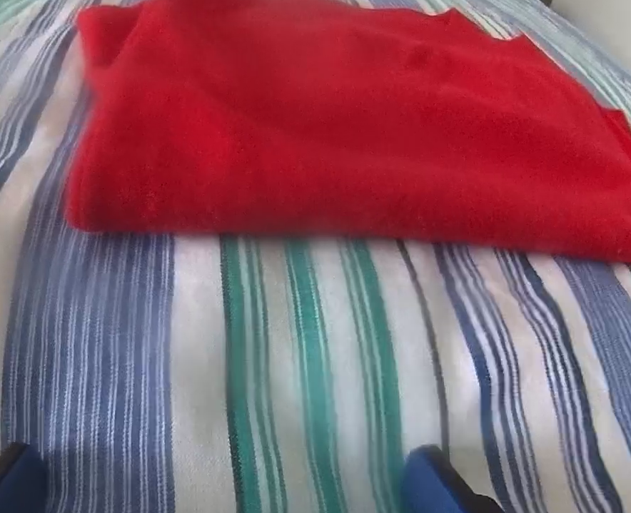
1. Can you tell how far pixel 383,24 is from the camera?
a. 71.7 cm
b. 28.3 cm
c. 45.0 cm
b.
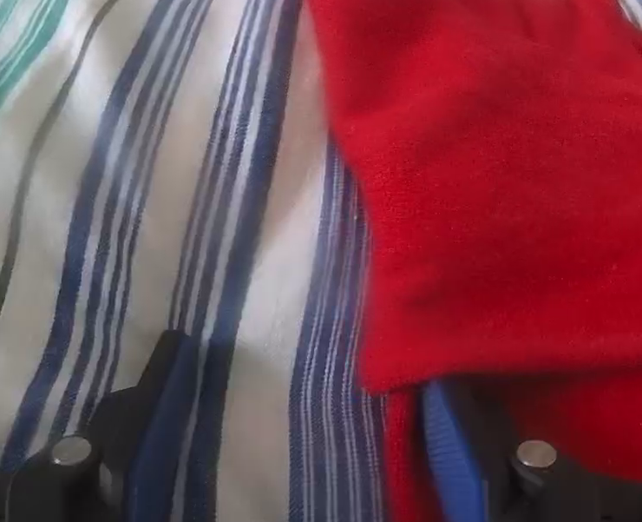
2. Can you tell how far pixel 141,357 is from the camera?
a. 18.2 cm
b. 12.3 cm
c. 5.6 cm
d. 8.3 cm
d.
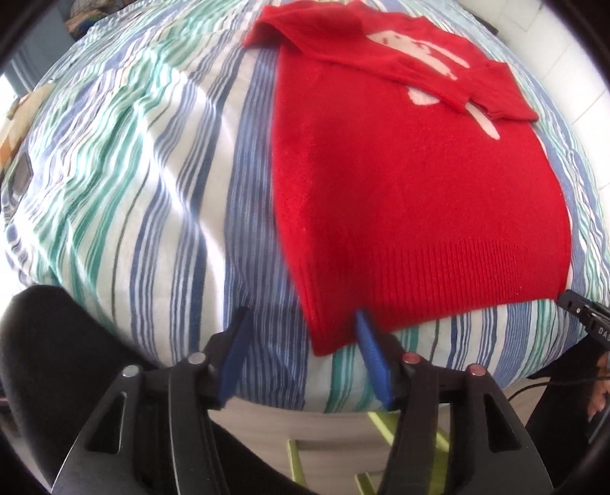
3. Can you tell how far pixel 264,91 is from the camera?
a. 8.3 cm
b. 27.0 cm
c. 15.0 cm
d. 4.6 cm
c.
